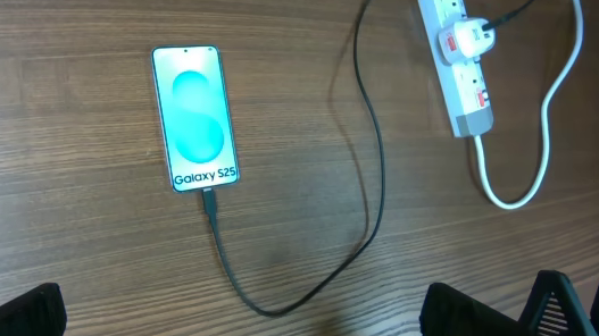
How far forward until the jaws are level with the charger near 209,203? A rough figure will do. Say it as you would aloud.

Twenty-six centimetres.

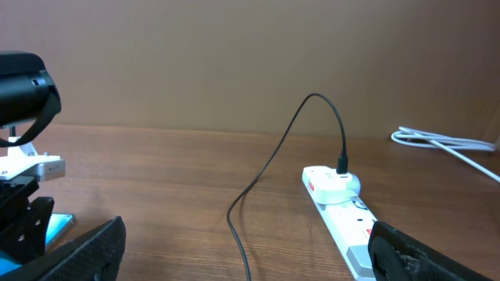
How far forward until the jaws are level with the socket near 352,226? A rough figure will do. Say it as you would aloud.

Seventeen centimetres.

